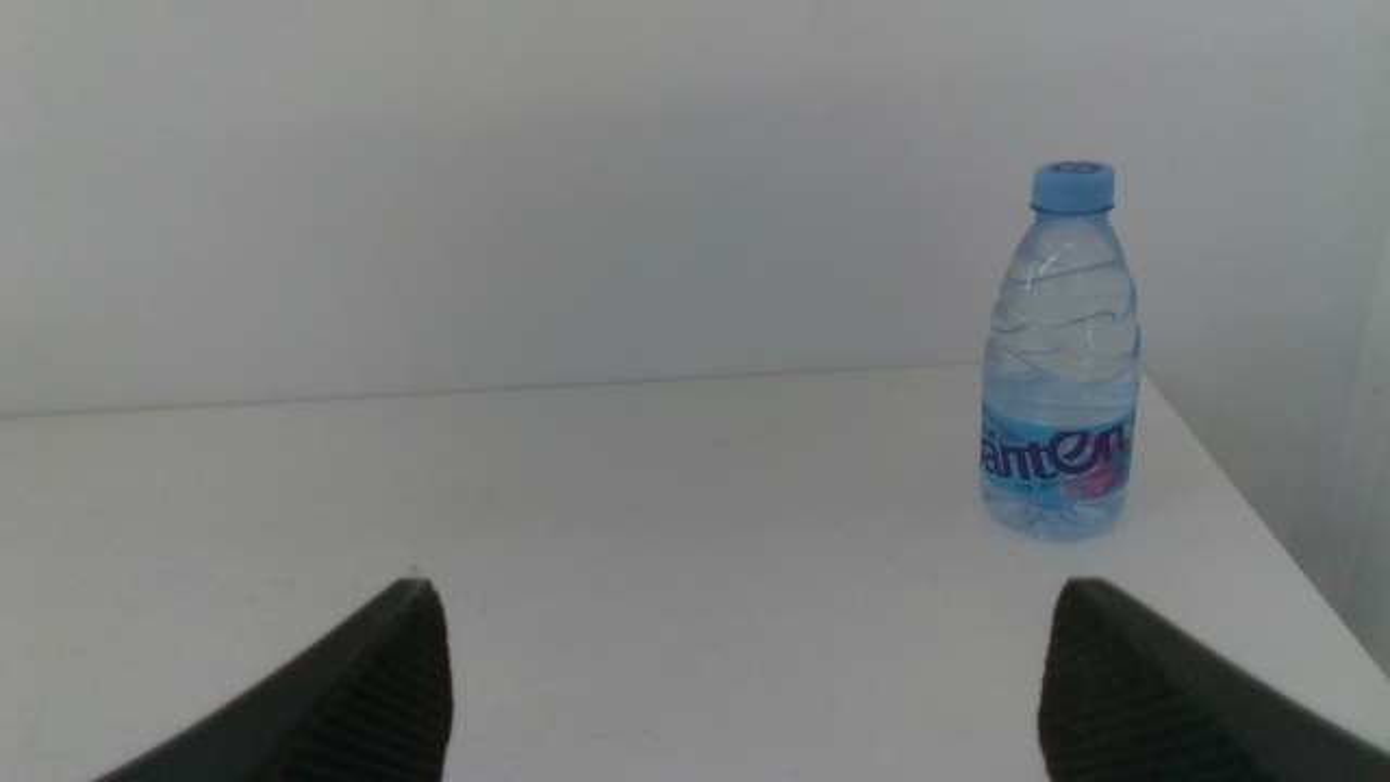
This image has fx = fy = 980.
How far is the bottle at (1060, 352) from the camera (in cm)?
43.0
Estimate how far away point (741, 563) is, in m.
0.453
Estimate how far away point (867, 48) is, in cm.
54.6
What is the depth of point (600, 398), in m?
0.633
